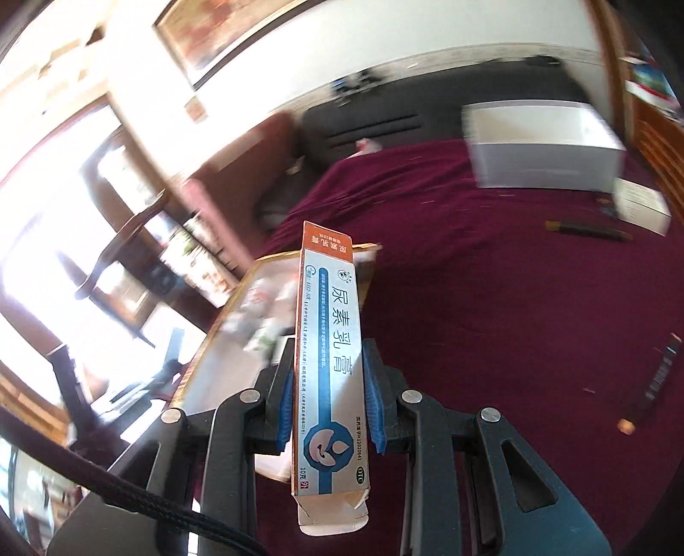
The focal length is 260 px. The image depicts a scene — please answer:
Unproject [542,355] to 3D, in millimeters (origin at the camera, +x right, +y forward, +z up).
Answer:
(211, 189, -73)

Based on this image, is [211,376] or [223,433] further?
[211,376]

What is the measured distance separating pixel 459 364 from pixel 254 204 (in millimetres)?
1416

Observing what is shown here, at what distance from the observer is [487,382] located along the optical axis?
20.5cm

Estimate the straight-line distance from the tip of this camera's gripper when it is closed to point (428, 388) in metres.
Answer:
0.157

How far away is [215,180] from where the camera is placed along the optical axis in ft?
3.910

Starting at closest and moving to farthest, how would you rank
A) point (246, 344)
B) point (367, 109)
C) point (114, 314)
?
point (246, 344) < point (114, 314) < point (367, 109)

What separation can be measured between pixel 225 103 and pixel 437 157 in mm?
1988

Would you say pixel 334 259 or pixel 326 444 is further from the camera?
pixel 334 259

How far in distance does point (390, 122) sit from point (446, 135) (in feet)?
1.024

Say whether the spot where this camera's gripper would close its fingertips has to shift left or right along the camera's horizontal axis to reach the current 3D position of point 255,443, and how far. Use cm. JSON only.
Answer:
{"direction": "left", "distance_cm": 2.3}

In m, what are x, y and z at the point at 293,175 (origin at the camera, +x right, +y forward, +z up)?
(-0.209, 1.489, 0.634)

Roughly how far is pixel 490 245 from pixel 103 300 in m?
0.900

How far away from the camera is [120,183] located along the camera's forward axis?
7.075ft

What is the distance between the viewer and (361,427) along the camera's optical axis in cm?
8.9

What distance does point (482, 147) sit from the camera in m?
0.312

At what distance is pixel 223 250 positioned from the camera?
5.010 ft

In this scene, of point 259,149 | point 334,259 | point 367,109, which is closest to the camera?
point 334,259

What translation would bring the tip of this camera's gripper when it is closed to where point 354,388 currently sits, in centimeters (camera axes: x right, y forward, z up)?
(0.9, -3.1, -0.6)

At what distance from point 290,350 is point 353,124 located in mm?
1526

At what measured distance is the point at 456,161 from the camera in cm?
46.9

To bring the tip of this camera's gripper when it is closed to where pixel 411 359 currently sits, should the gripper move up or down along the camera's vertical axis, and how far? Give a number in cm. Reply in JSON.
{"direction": "down", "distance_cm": 4.7}

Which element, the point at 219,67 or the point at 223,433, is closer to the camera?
the point at 223,433

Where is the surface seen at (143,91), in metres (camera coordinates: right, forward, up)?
(-1.952, 1.691, 2.001)

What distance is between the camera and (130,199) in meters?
2.297

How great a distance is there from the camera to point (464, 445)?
63 mm

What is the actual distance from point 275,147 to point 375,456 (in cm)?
165.7
